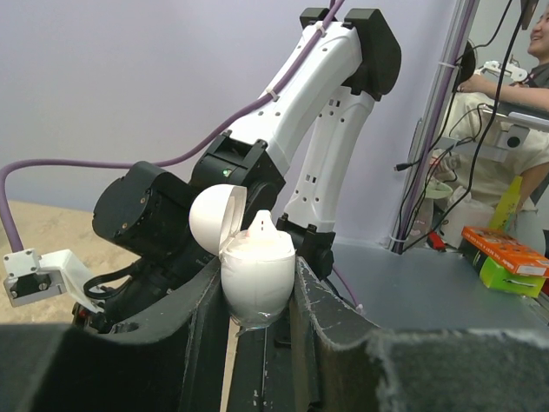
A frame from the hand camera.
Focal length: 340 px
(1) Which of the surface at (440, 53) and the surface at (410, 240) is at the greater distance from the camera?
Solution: That would be the surface at (410, 240).
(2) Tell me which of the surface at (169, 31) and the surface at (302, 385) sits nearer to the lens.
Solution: That would be the surface at (302, 385).
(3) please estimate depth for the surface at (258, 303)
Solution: It's roughly 103 millimeters from the lens.
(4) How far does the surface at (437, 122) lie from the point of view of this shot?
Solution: Close to 695 millimeters.
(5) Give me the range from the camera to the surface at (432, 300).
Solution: It's 617 millimeters away.
